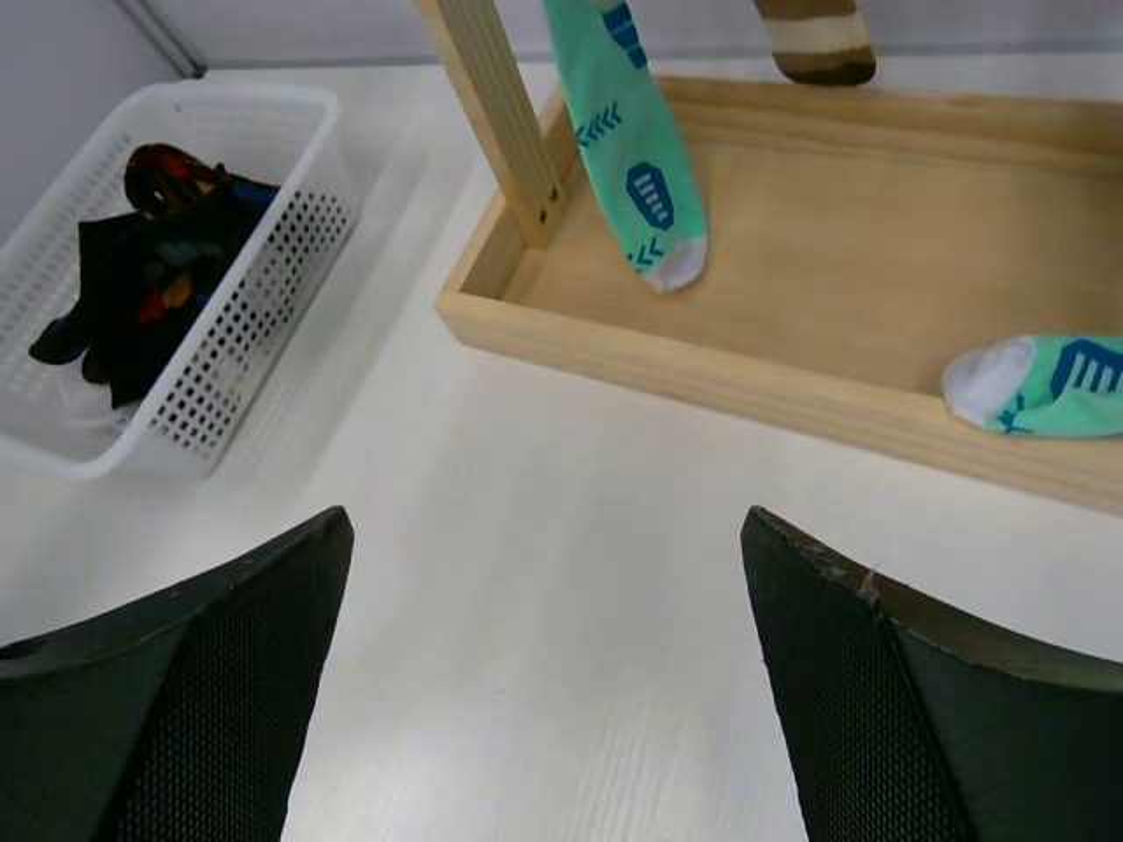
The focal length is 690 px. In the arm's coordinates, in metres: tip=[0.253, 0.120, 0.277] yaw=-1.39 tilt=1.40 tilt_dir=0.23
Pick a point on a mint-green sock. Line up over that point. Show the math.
Mint-green sock: at (1027, 385)
Where the gripper would land: (685, 697)
Offset right in the image ≈ 0.183 m
Offset up in the image ≈ 0.122 m
Image right, in the arm's axes = (cos(yaw), sin(yaw)) = (cos(-1.39), sin(-1.39)) = (0.180, -0.984)
Image up, in the arm's axes = (-sin(yaw), cos(yaw)) = (0.984, 0.180)
Move = offset right × image right + offset up × image up = 0.183 × (0.180, -0.984) + 0.122 × (0.984, 0.180) = (0.153, -0.158) m
New position = tip + move = (0.253, 0.120) + (0.153, -0.158) = (0.406, -0.038) m
Length of the move = √(0.153² + (-0.158)²) = 0.220 m
Lined up already (within 0.02 m)? 0.220 ≥ 0.02, so no
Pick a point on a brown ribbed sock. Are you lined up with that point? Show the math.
Brown ribbed sock: at (820, 39)
Where the gripper would land: (685, 697)
Offset right in the image ≈ 0.132 m
Offset up in the image ≈ 0.373 m
Image right, in the arm's axes = (cos(yaw), sin(yaw)) = (cos(-1.39), sin(-1.39)) = (0.180, -0.984)
Image up, in the arm's axes = (-sin(yaw), cos(yaw)) = (0.984, 0.180)
Move = offset right × image right + offset up × image up = 0.132 × (0.180, -0.984) + 0.373 × (0.984, 0.180) = (0.391, -0.063) m
New position = tip + move = (0.253, 0.120) + (0.391, -0.063) = (0.644, 0.057) m
Length of the move = √(0.391² + (-0.063)²) = 0.396 m
Lined up (within 0.02 m)? 0.396 ≥ 0.02, so no
